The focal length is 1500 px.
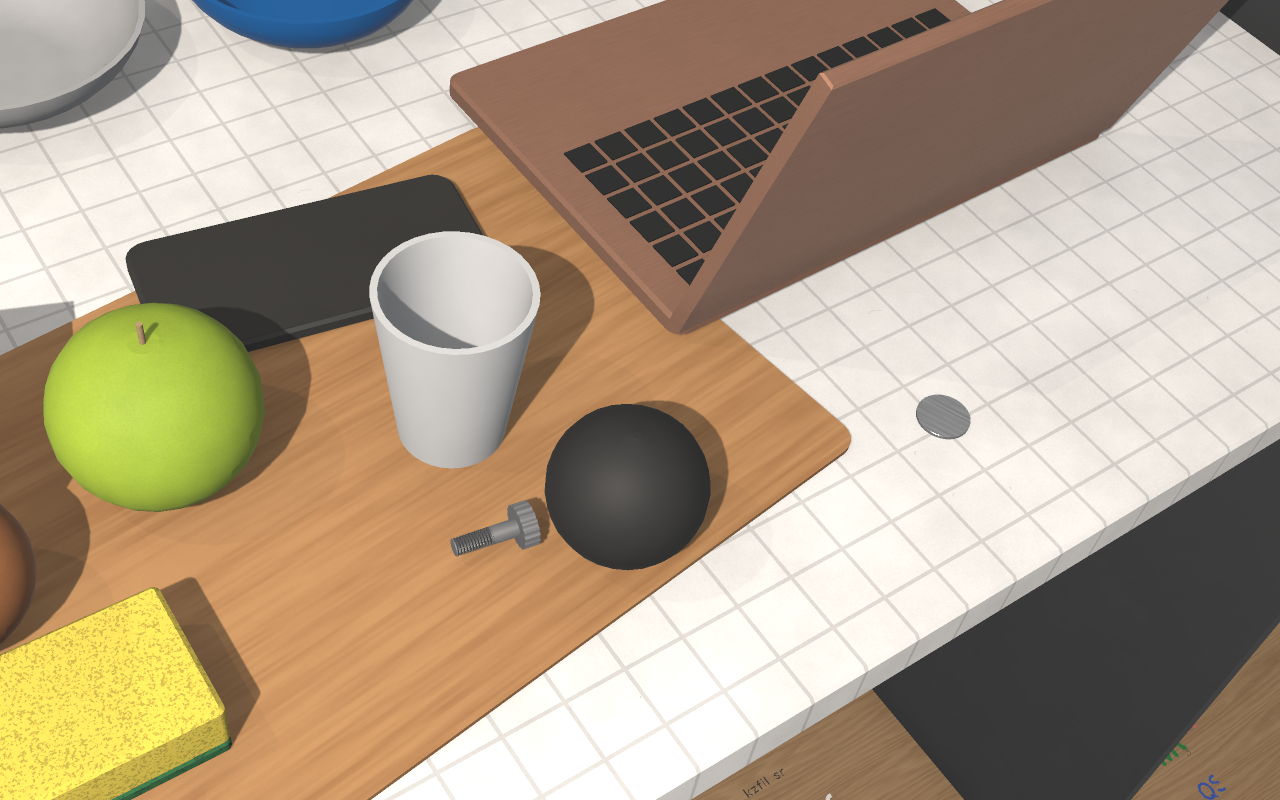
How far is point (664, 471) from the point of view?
0.58 m

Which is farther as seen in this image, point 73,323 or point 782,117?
point 782,117

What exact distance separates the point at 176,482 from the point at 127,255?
164mm

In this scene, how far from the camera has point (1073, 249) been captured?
0.78 m

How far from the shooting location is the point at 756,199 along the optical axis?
1.976 feet

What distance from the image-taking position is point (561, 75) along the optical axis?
80.1 cm

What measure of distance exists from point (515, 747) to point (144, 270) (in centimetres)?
28.6

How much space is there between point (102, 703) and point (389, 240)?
0.27 m

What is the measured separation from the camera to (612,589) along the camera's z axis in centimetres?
61.3

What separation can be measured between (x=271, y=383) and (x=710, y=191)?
239mm

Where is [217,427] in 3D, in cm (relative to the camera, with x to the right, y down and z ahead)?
(-16.1, 1.0, 57.1)

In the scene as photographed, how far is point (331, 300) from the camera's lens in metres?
0.69

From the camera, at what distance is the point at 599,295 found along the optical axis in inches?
28.24

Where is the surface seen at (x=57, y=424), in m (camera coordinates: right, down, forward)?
(-0.220, 0.009, 0.567)

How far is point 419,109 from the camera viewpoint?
0.79 metres

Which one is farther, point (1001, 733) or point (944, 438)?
point (1001, 733)

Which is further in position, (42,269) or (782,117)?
(782,117)
